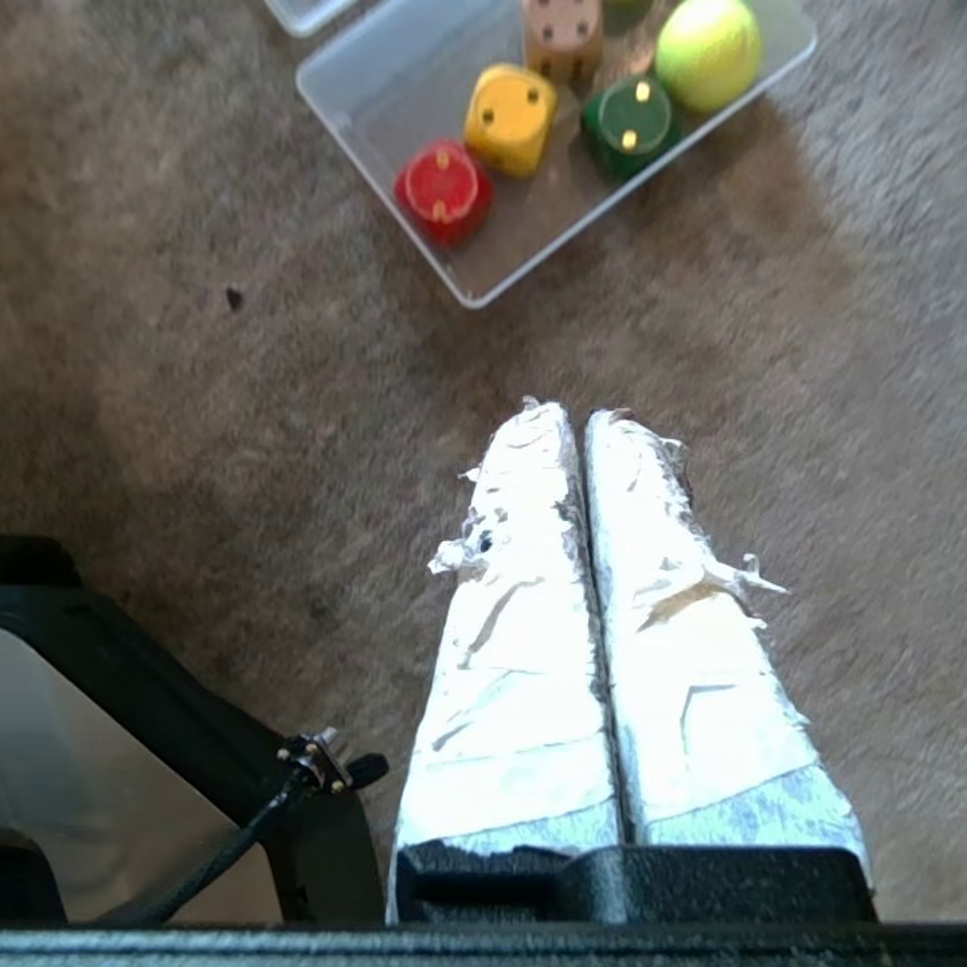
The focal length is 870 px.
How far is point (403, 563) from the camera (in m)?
0.615
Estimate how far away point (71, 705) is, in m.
0.371
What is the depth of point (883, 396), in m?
0.601
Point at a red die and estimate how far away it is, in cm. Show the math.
Position in the image: (442, 192)
Opposite edges: (415, 154), (476, 230)
Size in pixels = √((476 - 415)² + (230 - 154)²) = 97 px
True size ≈ 5.9 cm
Distance = focal length × true size / size in pixels = 870 × 5.9 / 97 = 52.9 cm
